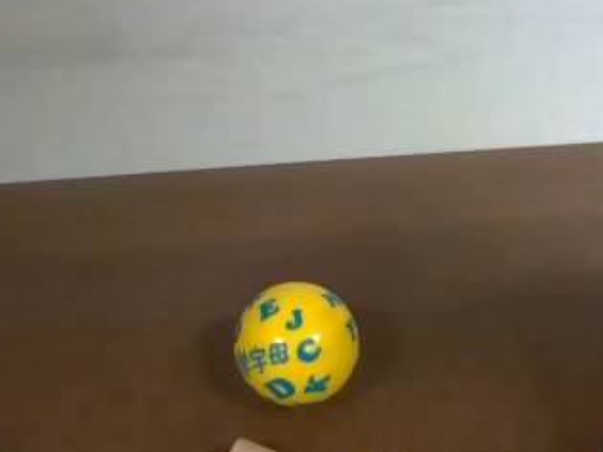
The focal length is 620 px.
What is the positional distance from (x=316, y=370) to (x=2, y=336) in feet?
0.745

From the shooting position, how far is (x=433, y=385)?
0.342 metres

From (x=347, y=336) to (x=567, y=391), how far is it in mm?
127

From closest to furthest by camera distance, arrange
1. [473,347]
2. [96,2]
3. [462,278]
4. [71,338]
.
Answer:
[473,347] → [71,338] → [462,278] → [96,2]

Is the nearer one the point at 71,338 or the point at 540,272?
the point at 71,338

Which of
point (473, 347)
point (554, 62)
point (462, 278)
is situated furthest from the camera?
point (554, 62)

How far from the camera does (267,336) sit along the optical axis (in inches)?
11.93

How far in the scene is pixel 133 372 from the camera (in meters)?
0.367

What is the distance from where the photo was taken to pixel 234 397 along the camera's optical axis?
34.4cm

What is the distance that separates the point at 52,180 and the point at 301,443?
434mm

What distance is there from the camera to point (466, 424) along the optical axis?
315mm

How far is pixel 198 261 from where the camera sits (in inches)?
18.67

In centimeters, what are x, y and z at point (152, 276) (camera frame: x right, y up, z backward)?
(-11.0, -3.8, -45.9)

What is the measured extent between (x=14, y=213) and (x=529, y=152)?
1.625ft

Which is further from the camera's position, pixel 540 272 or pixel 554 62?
pixel 554 62

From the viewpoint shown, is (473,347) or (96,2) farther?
(96,2)

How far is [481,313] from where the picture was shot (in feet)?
1.304

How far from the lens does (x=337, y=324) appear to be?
0.311 m

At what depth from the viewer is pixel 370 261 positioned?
459 millimetres

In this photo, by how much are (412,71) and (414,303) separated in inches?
10.77

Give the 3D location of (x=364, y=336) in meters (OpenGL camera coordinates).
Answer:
(0.039, -0.068, -0.383)

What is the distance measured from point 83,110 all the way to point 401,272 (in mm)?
354

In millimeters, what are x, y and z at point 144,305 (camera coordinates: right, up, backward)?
(-108, -55, -427)
